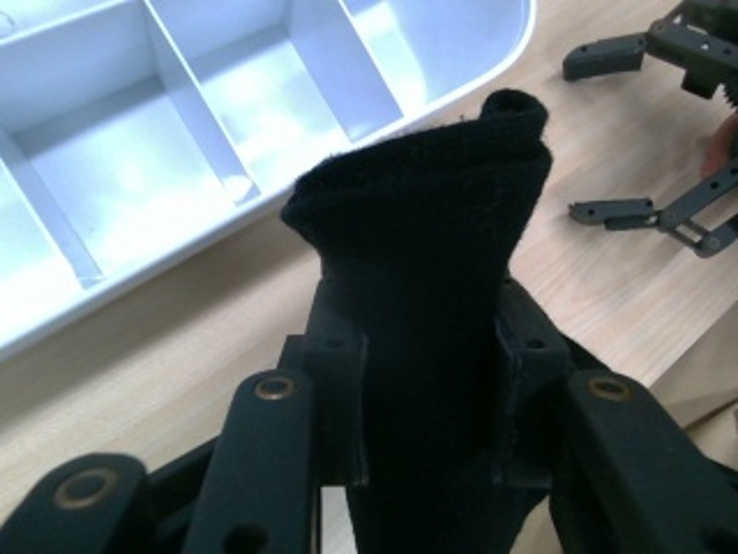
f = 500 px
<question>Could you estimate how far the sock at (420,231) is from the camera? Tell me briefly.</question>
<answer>0.074 metres.</answer>
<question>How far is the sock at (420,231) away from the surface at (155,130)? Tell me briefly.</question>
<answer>About 0.173 metres apart.</answer>
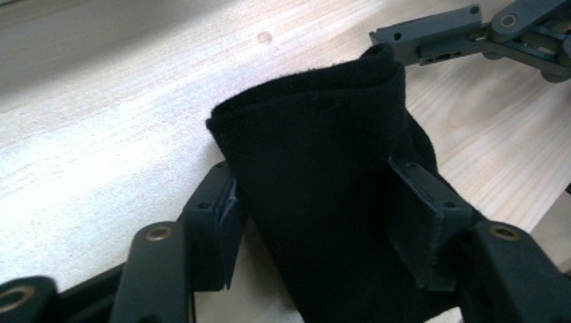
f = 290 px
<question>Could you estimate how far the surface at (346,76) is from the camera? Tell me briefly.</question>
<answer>0.070 metres.</answer>
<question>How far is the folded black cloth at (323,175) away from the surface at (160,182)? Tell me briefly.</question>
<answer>About 0.058 metres apart.</answer>
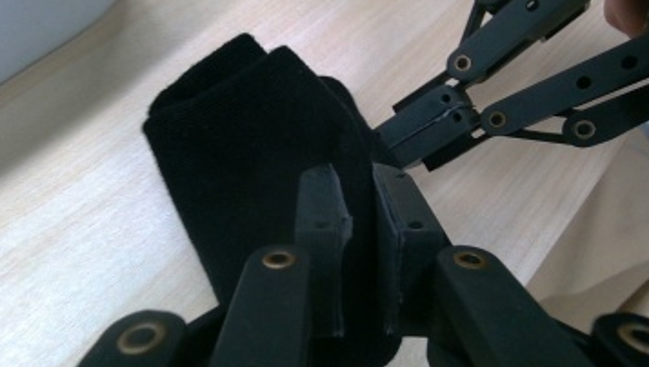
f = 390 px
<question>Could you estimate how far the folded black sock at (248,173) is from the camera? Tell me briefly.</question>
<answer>0.094 metres.</answer>
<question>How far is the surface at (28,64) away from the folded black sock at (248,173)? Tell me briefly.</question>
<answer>About 0.102 metres apart.</answer>
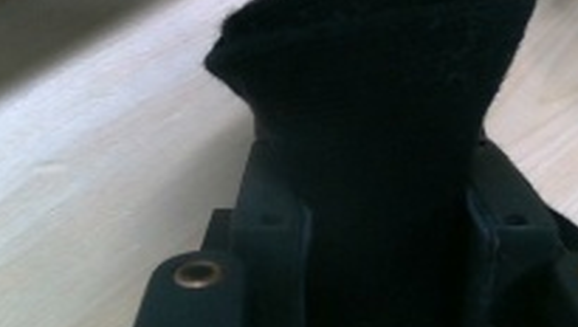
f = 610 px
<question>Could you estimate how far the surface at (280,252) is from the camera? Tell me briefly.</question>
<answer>0.077 metres.</answer>
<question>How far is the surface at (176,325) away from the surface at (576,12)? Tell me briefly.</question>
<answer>About 0.207 metres apart.</answer>
